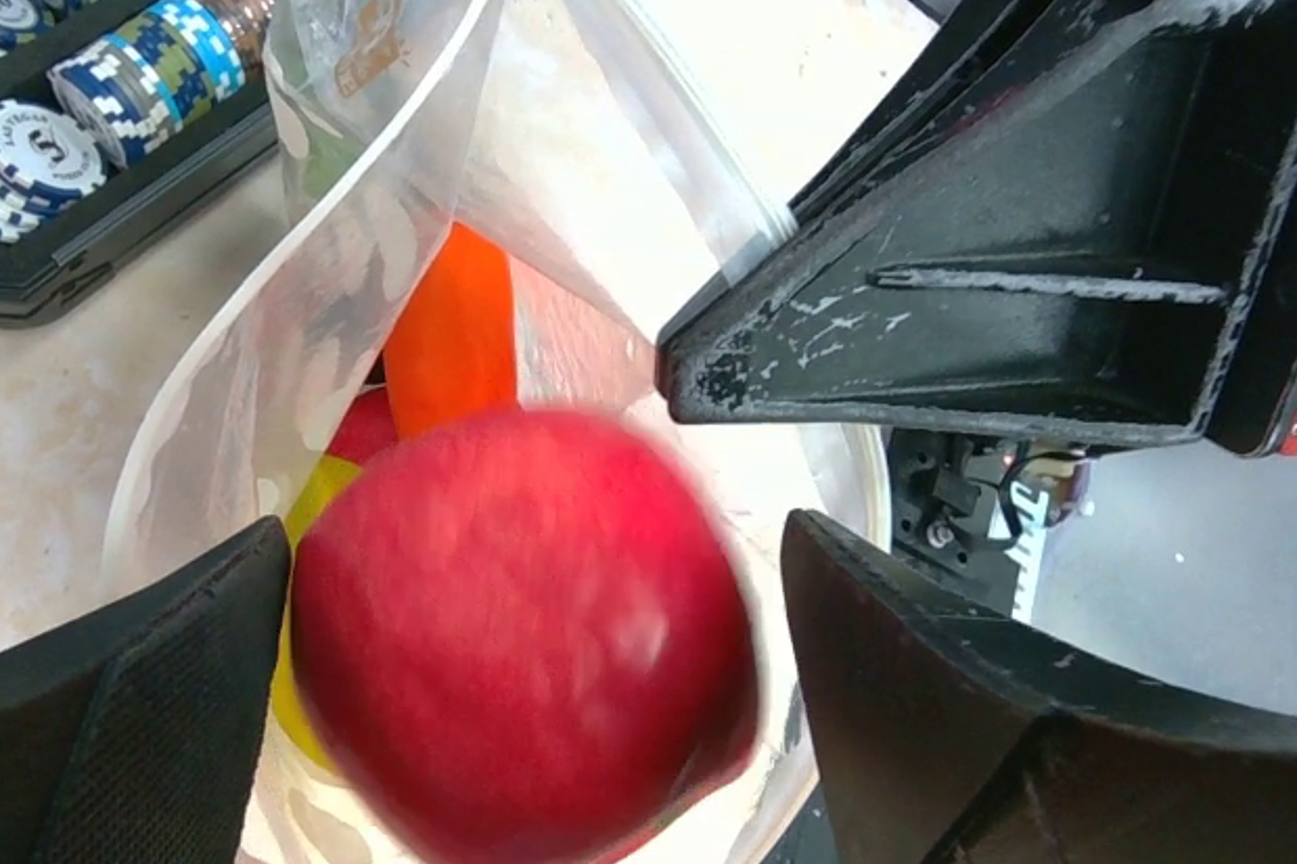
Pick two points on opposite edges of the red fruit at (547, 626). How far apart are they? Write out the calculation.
Actual size ≈ 6.5 cm
Opposite edges: (336, 759), (712, 524)
Apparent size = √((712 - 336)² + (759 - 524)²) = 443 px
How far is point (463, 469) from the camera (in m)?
0.14
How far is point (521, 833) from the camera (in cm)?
12.4
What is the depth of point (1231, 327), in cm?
12.9
